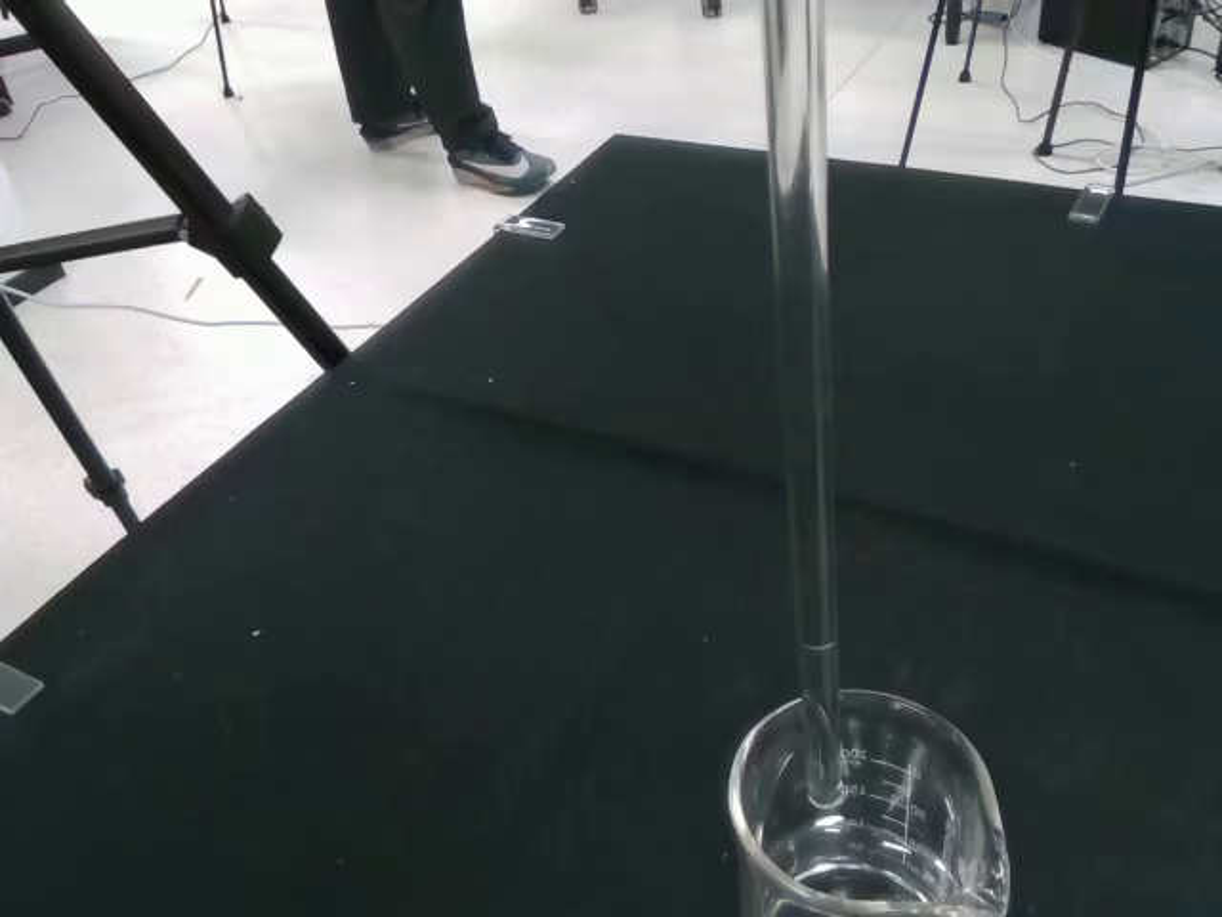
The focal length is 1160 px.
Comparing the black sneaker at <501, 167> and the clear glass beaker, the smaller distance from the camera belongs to the clear glass beaker.
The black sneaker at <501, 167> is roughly 12.1 cm across.
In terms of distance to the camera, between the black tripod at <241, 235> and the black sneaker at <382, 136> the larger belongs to the black sneaker.
